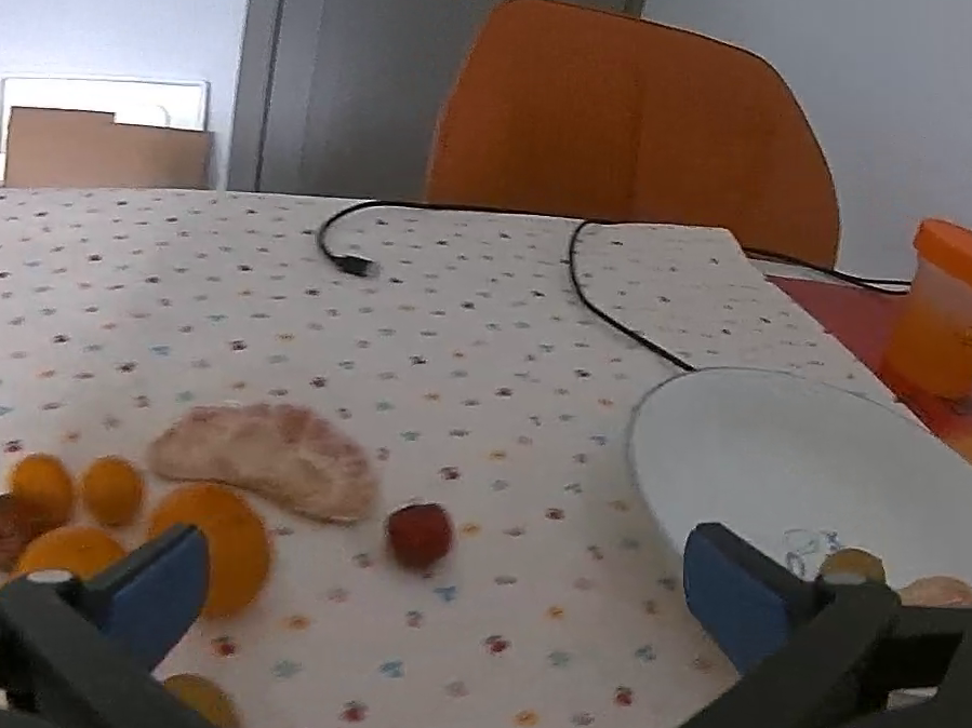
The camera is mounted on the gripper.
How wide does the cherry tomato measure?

2.4 cm

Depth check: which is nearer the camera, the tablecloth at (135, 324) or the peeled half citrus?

The peeled half citrus

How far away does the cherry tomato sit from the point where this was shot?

27.7 cm

